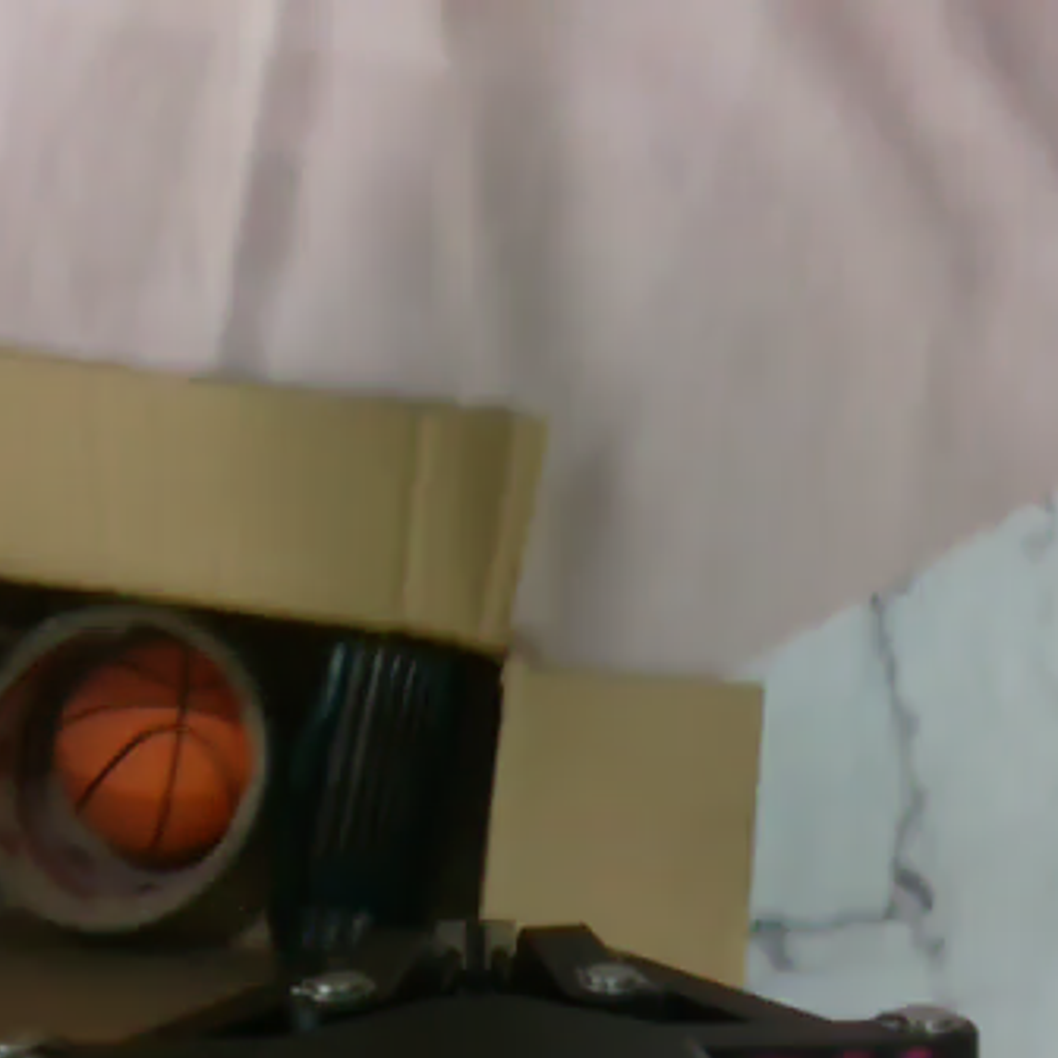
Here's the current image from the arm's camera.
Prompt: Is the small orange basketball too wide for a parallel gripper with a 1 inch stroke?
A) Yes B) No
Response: A) Yes

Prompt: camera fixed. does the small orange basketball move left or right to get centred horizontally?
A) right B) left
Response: A) right

